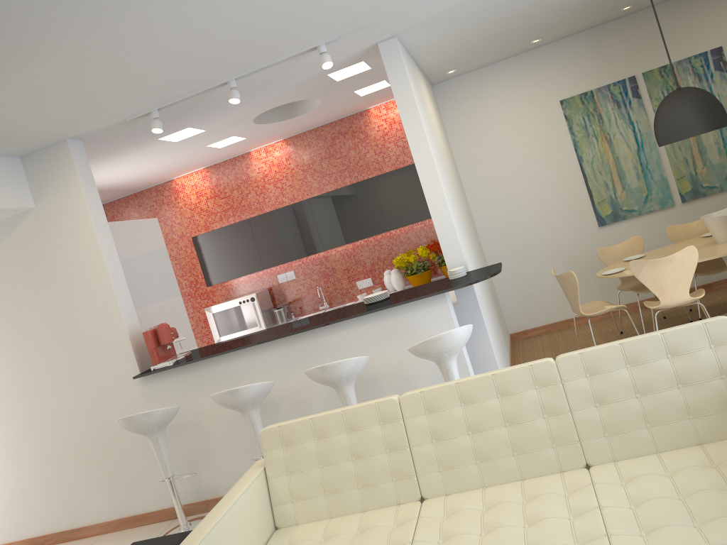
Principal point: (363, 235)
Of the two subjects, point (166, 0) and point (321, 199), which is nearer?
point (166, 0)

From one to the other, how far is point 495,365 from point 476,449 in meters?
2.13

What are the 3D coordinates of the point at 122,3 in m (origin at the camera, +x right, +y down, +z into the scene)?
(-1.19, -1.15, 3.11)

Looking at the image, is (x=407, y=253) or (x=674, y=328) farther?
(x=407, y=253)

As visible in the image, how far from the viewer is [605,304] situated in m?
5.87

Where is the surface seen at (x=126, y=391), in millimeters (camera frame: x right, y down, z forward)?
(-1929, 1267, 5105)

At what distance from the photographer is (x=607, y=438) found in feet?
9.29

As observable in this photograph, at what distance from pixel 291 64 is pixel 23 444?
3928 millimetres

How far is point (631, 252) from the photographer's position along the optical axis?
6.44m

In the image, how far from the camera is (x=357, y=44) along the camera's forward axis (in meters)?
4.96

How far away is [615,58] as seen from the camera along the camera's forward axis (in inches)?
275

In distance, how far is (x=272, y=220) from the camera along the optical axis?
765 centimetres

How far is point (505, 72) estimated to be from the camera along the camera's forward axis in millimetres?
7256

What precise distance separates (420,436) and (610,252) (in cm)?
412

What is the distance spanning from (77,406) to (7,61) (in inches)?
120

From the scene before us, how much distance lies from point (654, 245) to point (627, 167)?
3.03 ft

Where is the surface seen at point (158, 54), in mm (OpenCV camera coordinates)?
(-1275, -1124, 3913)

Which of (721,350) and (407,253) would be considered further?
(407,253)

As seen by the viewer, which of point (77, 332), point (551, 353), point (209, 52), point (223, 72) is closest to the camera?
point (209, 52)

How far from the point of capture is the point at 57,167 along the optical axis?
5.09 meters

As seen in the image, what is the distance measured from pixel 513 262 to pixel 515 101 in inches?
73.3

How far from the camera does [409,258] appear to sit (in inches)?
283

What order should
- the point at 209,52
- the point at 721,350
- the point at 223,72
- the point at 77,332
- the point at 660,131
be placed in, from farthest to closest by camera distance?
the point at 660,131, the point at 77,332, the point at 223,72, the point at 209,52, the point at 721,350
